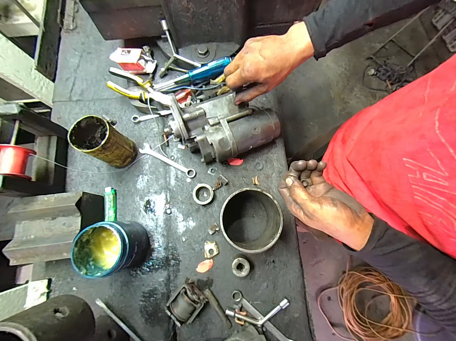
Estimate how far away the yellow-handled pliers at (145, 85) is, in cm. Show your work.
Opposite edges: (109, 72), (171, 99)
Physical size across the view ≈ 16.0 cm
Size in the image = √((171 − 109)² + (99 − 72)²) = 68 px
Focal length ≈ 200 px
Depth = focal length × physical size ÷ size in the image = 200 × 16.0 ÷ 68 = 47.1 cm
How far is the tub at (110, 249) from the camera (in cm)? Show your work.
Opposite edges: (70, 259), (148, 234)
Physical size across the view ≈ 15.6 cm
Size in the image = √((148 − 70)² + (259 − 234)²) = 82 px
Depth = focal length × physical size ÷ size in the image = 200 × 15.6 ÷ 82 = 38.0 cm
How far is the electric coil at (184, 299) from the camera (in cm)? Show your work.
Opposite edges: (196, 283), (168, 315)
Physical size across the view ≈ 8.3 cm
Size in the image = √((196 − 168)² + (315 − 283)²) = 43 px
Depth = focal length × physical size ÷ size in the image = 200 × 8.3 ÷ 43 = 38.6 cm
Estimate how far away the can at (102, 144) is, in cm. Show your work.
Opposite edges: (71, 125), (137, 156)
Physical size across the view ≈ 15.4 cm
Size in the image = √((137 − 71)² + (156 − 125)²) = 73 px
Depth = focal length × physical size ÷ size in the image = 200 × 15.4 ÷ 73 = 42.2 cm
